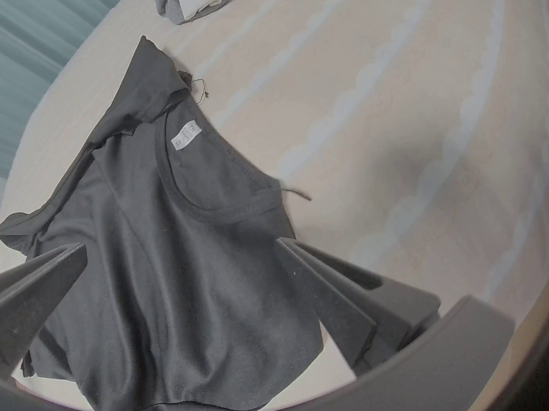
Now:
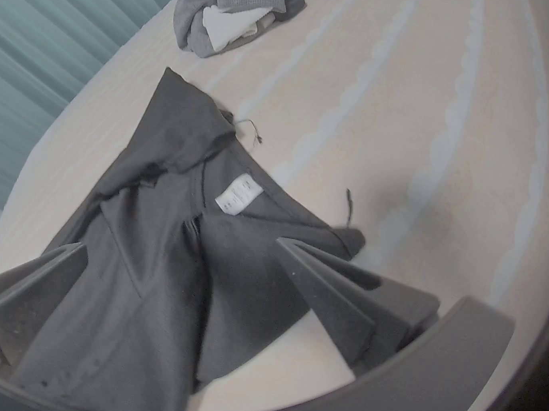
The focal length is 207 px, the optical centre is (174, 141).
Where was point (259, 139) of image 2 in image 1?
[206, 94]
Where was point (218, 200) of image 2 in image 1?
[172, 140]
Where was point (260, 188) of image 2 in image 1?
[200, 129]
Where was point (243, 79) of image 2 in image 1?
[204, 45]
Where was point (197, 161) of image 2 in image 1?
[161, 112]
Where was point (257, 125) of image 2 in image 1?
[207, 83]
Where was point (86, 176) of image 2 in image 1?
[81, 133]
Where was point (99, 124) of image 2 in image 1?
[91, 87]
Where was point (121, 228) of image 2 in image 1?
[107, 167]
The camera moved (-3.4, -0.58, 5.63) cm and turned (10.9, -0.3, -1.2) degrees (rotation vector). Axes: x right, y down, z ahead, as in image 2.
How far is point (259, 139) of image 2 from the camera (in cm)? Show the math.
Match in image 1: (206, 94)
Lens distortion: small
Corrected for the turn = (206, 94) rotated by (-10.9, 0.3, 1.2) degrees = (207, 135)
Parallax in x = 207 - 259 = -52 px
Pixels from centre = 207 - 174 = 33 px
Depth = (focal length * move right - pixels from centre * move ahead) / parallax = (207 * (-3.4) - 33 * 5.63) / (-52) = (-703.8 - 185.79) / (-52) = -889.59 / (-52) = 17.1 cm
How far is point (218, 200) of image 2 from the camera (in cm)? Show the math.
Match in image 1: (172, 140)
Lens distortion: small
Corrected for the turn = (172, 140) rotated by (-10.9, 0.3, 1.2) degrees = (173, 180)
Parallax in x = 173 - 218 = -45 px
Pixels from centre = 173 - 174 = -1 px
Depth = (focal length * move right - pixels from centre * move ahead) / parallax = (207 * (-3.4) - (-1) * 5.63) / (-45) = (-703.8 - (-5.63)) / (-45) = -698.17 / (-45) = 15.5 cm
